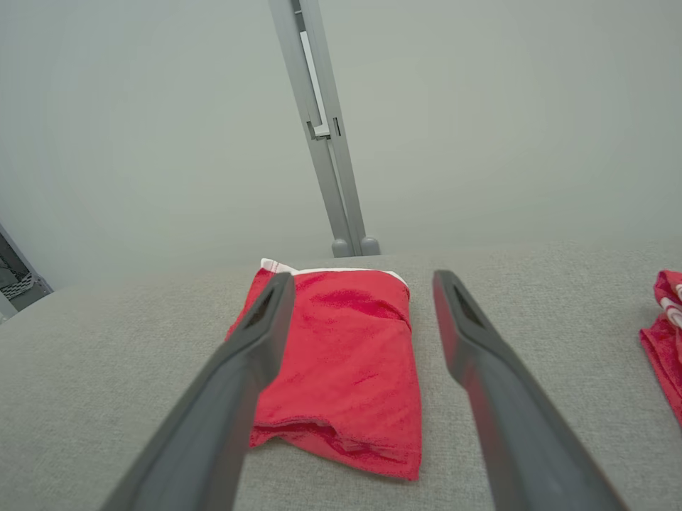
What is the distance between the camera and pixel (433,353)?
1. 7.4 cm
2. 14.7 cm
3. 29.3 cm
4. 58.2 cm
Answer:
3
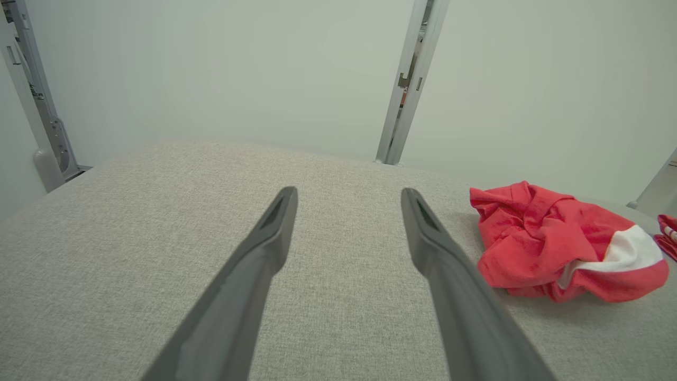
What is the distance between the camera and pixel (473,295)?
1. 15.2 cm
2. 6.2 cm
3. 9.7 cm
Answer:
2
